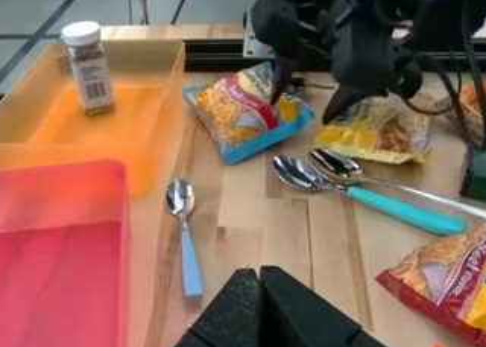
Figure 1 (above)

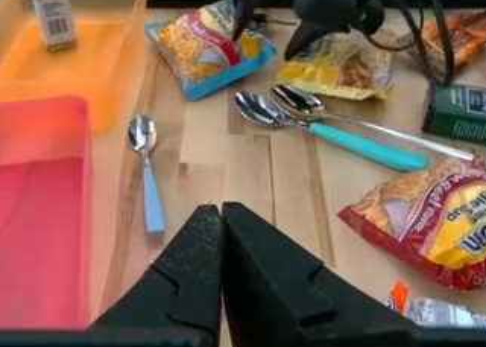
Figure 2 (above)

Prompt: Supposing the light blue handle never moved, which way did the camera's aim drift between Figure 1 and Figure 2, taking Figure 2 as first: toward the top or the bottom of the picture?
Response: the top

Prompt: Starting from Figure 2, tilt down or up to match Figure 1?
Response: up

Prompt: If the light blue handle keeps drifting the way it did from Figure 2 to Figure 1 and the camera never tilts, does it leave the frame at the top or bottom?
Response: bottom

